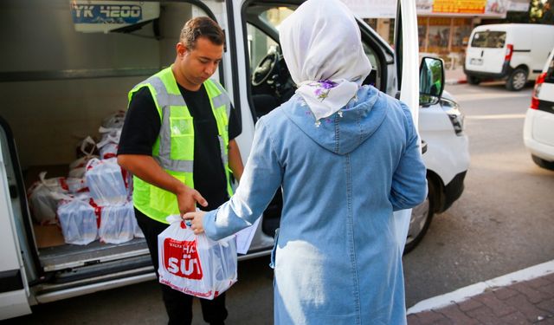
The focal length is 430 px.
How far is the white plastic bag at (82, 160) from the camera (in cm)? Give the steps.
Edge pixels: (93, 139), (68, 177)
True size ~ 42.1 cm
Size in the image = sqrt((93 - 68)**2 + (177 - 139)**2) = 45 px
Depth = focal length * true size / size in the image = 430 * 42.1 / 45 = 402.3 cm
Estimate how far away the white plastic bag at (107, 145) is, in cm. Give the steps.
Edge pixels: (120, 129), (101, 158)
True size ~ 29.6 cm
Size in the image = sqrt((120 - 101)**2 + (158 - 129)**2) = 35 px
Depth = focal length * true size / size in the image = 430 * 29.6 / 35 = 363.7 cm
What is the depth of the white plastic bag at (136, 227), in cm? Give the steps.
Edge pixels: (132, 213), (142, 238)
True size ~ 18.6 cm
Size in the image = sqrt((142 - 132)**2 + (238 - 213)**2) = 27 px
Depth = focal length * true size / size in the image = 430 * 18.6 / 27 = 296.2 cm
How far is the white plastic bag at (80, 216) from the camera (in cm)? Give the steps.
Edge pixels: (82, 194), (82, 244)
True size ~ 33.8 cm
Size in the image = 244 - 194 = 50 px
Depth = focal length * true size / size in the image = 430 * 33.8 / 50 = 290.7 cm
